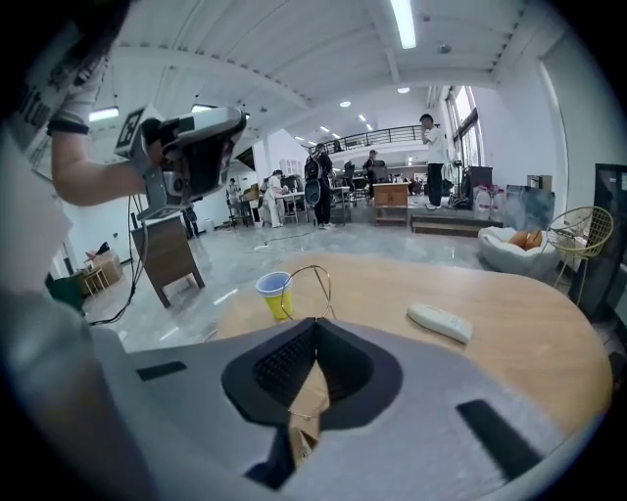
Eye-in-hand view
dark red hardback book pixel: not in the image
